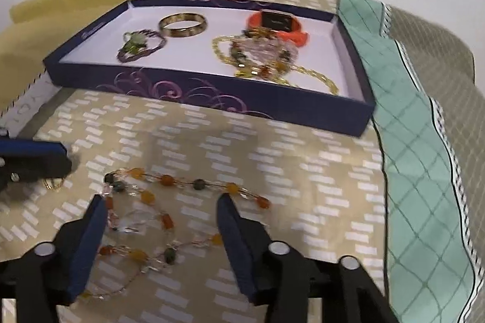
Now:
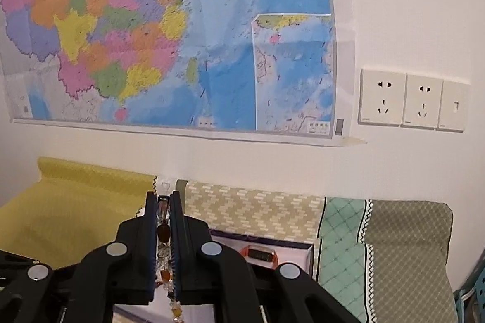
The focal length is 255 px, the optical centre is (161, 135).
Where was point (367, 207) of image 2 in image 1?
[385, 10]
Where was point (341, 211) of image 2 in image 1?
[357, 6]
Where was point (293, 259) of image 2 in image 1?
[317, 33]
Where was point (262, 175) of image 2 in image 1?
out of view
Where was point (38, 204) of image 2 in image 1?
[7, 38]
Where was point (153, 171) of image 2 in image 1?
out of view
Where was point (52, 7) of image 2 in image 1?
out of view
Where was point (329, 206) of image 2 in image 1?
out of view
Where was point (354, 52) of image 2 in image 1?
out of view
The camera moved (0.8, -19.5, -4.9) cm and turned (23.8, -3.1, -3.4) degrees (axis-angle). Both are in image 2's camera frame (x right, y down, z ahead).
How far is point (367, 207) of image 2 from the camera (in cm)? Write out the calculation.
Match in image 1: (385, 10)
Lens distortion: too large to triangulate
Estimated depth ≈ 32.6 cm
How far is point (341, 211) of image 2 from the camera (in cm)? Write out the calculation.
Match in image 1: (357, 6)
Lens distortion: too large to triangulate
Estimated depth ≈ 35.2 cm
